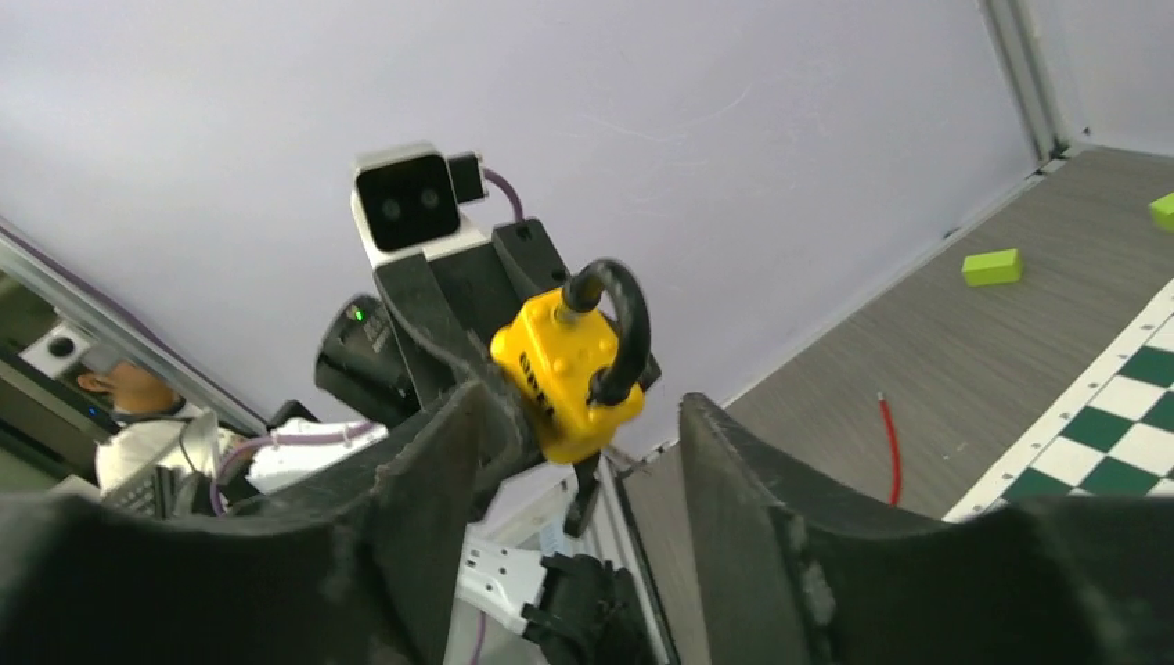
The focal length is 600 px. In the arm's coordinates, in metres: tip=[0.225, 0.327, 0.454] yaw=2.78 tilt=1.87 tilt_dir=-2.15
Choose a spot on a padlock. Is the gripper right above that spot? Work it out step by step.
Padlock: pixel (566, 381)
Where the gripper would land: below the picture
Error right in the picture ≈ -0.006 m
Error up in the picture ≈ 0.020 m
Picture right, in the arm's axes = (cos(yaw), sin(yaw)) = (cos(2.78), sin(2.78)) = (-0.935, 0.354)
Picture up, in the arm's axes = (-sin(yaw), cos(yaw)) = (-0.354, -0.935)
Move = error right * picture right + error up * picture up = -0.006 * (-0.935, 0.354) + 0.020 * (-0.354, -0.935) = (-0.001, -0.021) m
Target = tip + move = (0.225, 0.327) + (-0.001, -0.021) = (0.224, 0.306) m
Distance to move = sqrt((-0.001)^2 + (-0.021)^2) = 0.021 m
Lined up (within 0.02 m)? 0.021 >= 0.02, so no
